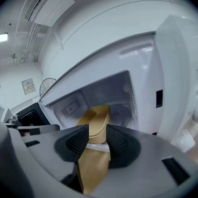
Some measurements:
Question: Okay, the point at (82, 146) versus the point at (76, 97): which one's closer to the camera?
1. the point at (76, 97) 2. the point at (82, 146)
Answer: 2. the point at (82, 146)

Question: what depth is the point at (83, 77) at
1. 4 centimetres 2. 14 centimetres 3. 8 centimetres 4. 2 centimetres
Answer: 3. 8 centimetres

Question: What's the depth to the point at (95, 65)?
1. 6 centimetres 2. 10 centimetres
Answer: 1. 6 centimetres

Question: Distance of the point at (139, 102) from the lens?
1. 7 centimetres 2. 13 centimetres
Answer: 1. 7 centimetres

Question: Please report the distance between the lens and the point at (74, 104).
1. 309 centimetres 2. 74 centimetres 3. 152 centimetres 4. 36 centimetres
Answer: 4. 36 centimetres

